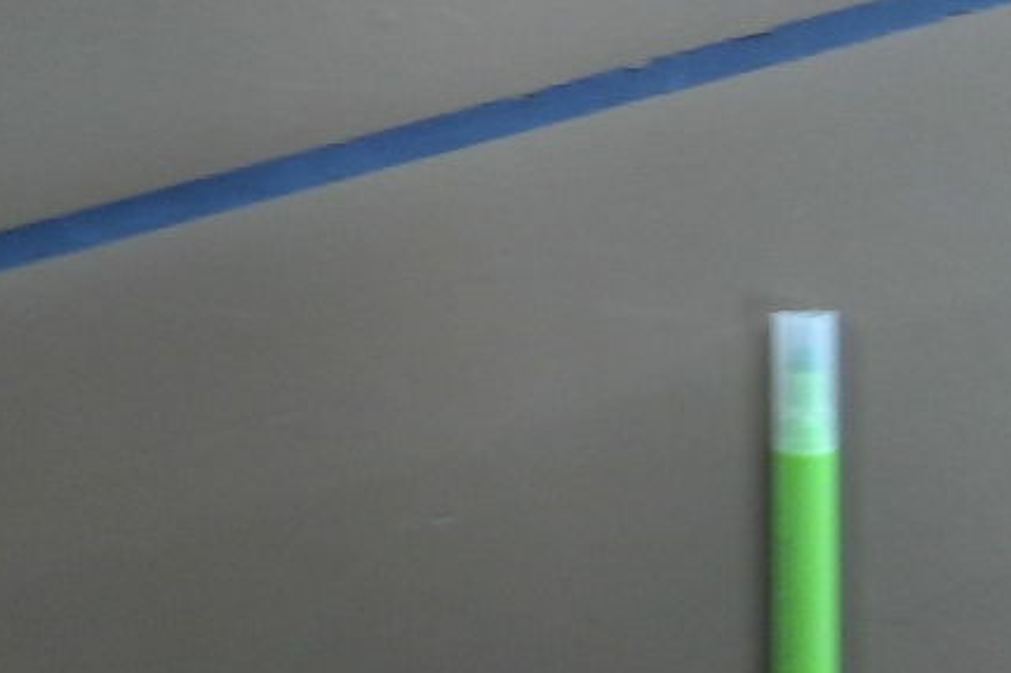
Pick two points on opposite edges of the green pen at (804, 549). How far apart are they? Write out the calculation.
Physical size ~ 1.8 cm
Endpoints: (772, 549), (838, 549)
Size in pixels = 838 - 772 = 66 px
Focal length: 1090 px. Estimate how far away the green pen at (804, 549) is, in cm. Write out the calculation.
Depth = focal length * physical size / size in pixels = 1090 * 1.8 / 66 = 29.7 cm
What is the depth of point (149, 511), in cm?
28.3
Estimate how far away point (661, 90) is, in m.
0.289
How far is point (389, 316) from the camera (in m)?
0.285
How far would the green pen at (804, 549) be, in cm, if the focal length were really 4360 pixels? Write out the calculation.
Depth = focal length * physical size / size in pixels = 4360 * 1.8 / 66 = 118.9 cm
